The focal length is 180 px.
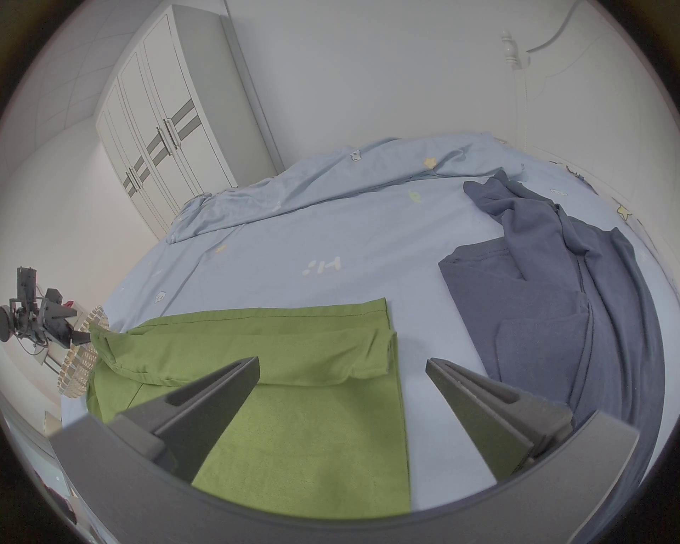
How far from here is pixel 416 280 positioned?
0.18 meters

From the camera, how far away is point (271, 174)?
130.5cm

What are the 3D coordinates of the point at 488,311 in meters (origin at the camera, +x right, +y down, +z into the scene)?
(0.129, 0.034, 0.129)

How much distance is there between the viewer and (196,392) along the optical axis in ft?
0.16

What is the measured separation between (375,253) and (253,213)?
1.309 ft

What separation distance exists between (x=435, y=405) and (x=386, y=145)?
583 millimetres

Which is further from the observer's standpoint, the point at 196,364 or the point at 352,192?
the point at 352,192

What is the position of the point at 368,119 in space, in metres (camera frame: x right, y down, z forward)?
(0.197, -1.036, 1.016)

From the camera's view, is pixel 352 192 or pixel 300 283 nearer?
pixel 300 283

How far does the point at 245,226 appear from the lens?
456 mm

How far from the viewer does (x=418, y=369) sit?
0.12 metres

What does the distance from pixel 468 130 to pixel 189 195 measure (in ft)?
6.80

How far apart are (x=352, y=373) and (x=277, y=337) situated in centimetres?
8.2

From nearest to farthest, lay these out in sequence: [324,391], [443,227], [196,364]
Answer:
[324,391], [196,364], [443,227]

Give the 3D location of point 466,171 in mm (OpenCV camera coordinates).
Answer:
(291, -231, 335)

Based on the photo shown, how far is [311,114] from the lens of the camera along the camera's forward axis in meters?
1.05

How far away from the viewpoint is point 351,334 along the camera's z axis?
0.493 ft

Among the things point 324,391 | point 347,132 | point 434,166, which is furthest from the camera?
point 347,132

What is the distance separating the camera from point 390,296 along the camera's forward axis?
0.18 metres

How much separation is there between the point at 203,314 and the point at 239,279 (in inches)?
3.03

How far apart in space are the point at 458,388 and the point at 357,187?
41.1 centimetres

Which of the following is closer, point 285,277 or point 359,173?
point 285,277

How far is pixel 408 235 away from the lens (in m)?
0.24
